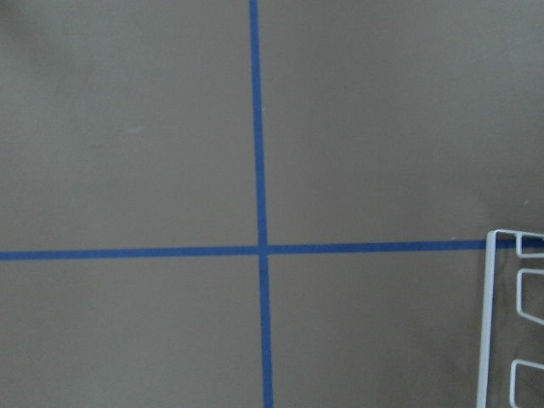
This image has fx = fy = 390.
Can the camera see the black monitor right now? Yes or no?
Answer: No
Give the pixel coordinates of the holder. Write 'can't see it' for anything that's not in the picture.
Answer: 484,323
